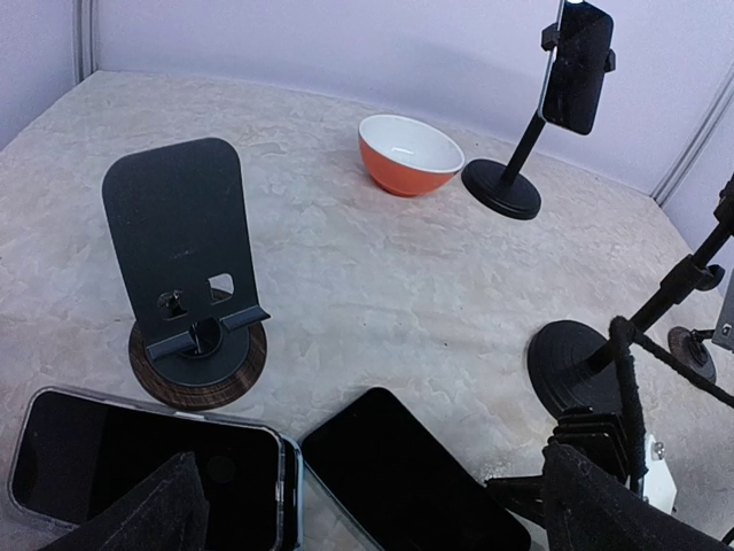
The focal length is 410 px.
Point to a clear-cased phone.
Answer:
[138, 459]

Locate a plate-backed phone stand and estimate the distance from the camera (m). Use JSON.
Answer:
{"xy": [184, 264], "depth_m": 0.184}

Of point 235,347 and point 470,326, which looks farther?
point 470,326

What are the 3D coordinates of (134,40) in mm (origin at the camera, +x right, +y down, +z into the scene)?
(-374, -376, 497)

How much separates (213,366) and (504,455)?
0.662 ft

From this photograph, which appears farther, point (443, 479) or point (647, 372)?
point (647, 372)

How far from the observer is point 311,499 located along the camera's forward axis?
0.668ft

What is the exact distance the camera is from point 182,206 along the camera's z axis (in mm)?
172

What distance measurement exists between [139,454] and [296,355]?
0.408 feet

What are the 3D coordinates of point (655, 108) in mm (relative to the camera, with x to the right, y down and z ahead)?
(568, -331, 613)

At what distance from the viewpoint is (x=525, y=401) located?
11.38 inches

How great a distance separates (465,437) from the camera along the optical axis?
0.839ft

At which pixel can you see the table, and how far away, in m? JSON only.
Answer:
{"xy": [379, 287], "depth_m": 0.332}

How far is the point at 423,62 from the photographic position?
57.2cm

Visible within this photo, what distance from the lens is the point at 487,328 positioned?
0.331m

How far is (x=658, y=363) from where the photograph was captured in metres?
0.362

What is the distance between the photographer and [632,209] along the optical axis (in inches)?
24.89

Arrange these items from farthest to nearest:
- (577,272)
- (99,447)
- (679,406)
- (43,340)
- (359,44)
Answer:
(359,44), (577,272), (679,406), (43,340), (99,447)

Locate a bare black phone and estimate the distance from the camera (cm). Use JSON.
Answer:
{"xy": [401, 476], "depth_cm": 21.8}

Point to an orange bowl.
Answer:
(410, 154)

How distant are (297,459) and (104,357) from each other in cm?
14.2

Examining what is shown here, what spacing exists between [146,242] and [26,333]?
0.154 m

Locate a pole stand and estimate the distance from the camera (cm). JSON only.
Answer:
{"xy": [516, 161], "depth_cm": 46.8}
